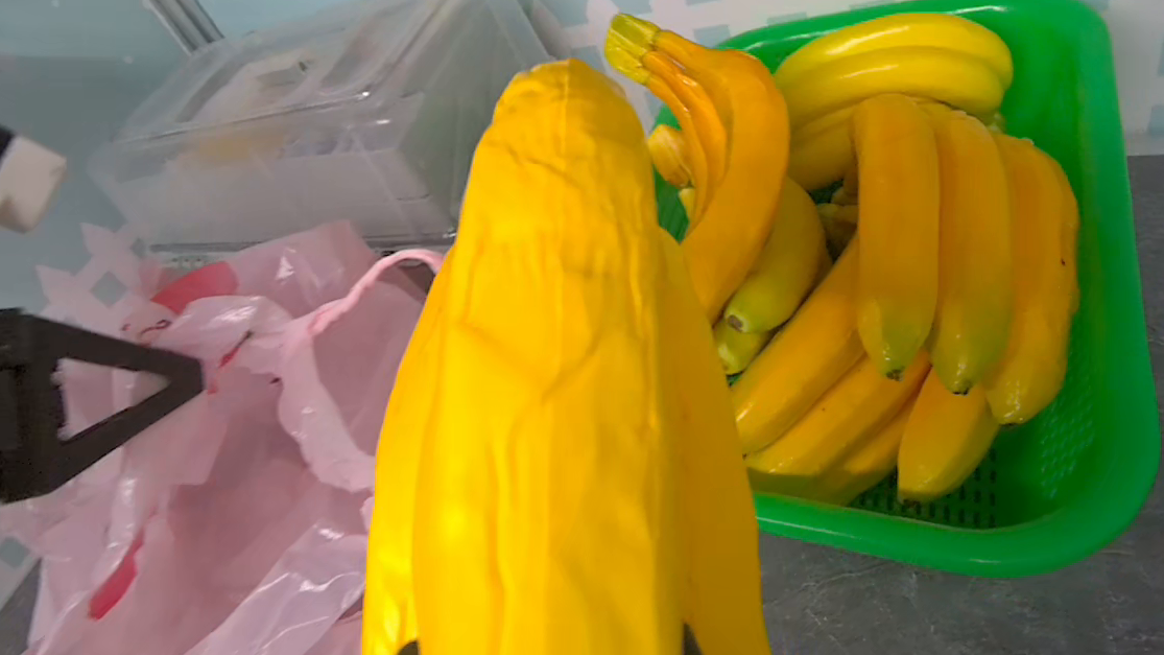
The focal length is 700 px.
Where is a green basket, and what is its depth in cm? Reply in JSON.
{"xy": [1083, 482], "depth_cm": 28.3}
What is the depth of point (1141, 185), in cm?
44.8
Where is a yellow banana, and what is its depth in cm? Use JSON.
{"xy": [971, 321], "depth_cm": 31.6}
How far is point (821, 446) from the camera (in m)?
0.356
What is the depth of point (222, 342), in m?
0.342
